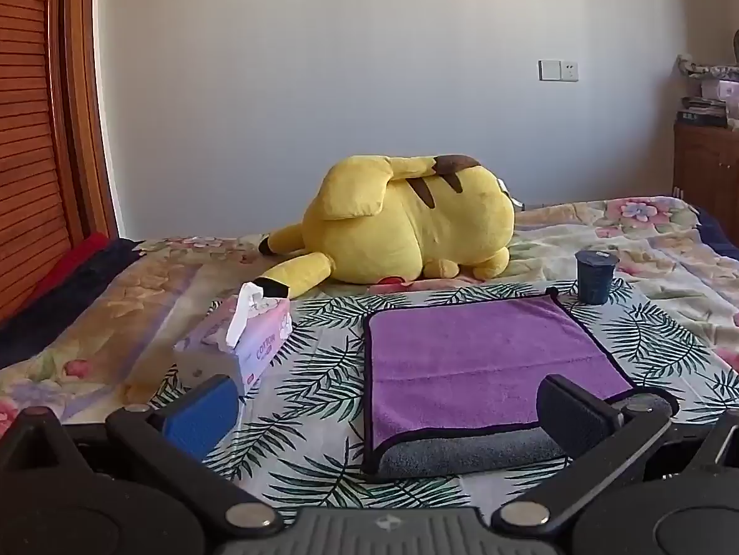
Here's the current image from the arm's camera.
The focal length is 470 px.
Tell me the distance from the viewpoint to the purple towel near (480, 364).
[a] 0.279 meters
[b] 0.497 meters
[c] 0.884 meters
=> [b]
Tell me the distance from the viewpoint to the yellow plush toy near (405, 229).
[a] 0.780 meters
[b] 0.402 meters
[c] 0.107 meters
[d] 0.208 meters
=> [a]
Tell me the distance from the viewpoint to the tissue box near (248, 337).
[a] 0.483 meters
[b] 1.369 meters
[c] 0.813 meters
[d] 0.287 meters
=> [a]
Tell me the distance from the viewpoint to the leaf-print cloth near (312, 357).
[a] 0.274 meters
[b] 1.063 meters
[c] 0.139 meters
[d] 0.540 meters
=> [d]
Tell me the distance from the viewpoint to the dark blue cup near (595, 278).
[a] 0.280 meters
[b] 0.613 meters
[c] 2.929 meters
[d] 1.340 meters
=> [b]
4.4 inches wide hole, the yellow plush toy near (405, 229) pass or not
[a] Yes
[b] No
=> [b]
